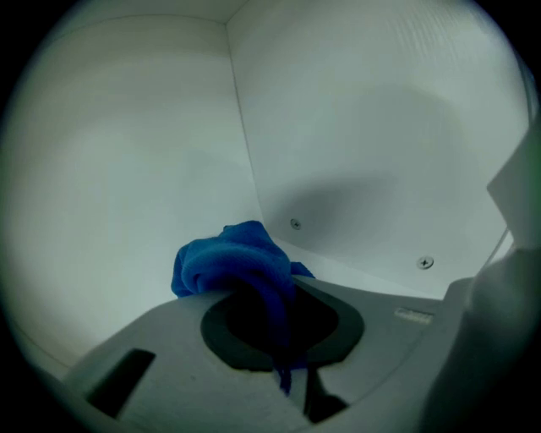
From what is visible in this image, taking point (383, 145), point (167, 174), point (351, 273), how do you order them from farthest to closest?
point (351, 273) → point (167, 174) → point (383, 145)

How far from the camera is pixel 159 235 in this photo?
0.305ft

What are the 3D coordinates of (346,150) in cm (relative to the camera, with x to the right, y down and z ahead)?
(5.4, -4.9, 8.1)

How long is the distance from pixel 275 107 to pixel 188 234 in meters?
0.15

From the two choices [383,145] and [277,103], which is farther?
[277,103]

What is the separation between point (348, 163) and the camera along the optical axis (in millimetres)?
85

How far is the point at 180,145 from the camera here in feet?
0.30

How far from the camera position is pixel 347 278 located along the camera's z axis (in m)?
0.13

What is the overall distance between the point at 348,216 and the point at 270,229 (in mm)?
108

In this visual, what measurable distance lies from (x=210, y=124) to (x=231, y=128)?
24 mm

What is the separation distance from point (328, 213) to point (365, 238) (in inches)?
1.65

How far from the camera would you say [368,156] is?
0.07 metres

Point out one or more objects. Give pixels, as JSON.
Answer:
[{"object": "blue cloth", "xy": [233, 259]}]

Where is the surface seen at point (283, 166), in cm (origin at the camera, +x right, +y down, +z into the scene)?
(1.0, -4.9, 12.3)

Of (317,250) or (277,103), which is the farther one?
(317,250)

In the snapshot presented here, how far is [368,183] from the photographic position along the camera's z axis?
0.08 m

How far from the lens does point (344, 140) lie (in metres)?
0.08

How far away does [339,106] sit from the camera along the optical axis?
6.8cm
